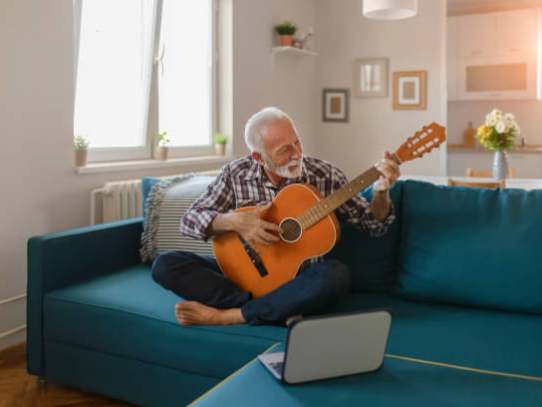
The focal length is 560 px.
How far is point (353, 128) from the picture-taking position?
5.78 m

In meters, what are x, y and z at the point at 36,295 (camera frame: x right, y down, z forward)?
(-0.93, 0.37, 2.22)

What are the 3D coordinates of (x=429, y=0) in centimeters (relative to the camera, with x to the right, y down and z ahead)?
(151, -192, 536)

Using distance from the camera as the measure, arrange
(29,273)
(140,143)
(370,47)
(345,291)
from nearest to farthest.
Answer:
(345,291), (29,273), (140,143), (370,47)

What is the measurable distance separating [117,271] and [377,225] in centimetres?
119

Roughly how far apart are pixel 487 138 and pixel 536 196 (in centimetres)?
167

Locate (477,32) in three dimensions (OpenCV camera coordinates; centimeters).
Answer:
(227, -188, 622)

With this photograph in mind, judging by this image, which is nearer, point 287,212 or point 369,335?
point 369,335

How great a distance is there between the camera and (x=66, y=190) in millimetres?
2950

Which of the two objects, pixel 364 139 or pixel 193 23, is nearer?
pixel 193 23

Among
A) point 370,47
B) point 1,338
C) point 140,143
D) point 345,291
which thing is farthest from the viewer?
point 370,47

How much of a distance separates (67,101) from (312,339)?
2.21m

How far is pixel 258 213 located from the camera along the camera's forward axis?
1953mm

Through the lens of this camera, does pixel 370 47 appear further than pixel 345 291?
Yes

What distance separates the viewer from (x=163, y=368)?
1.93m

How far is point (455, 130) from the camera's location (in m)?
6.84

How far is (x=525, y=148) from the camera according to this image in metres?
6.24

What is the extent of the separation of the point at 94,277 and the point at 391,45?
415 cm

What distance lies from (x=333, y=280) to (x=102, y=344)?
91 cm

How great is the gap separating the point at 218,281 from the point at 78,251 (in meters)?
0.72

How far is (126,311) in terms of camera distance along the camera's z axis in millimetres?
2016

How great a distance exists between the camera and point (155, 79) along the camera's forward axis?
3.79 m

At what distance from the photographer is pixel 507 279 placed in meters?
1.91
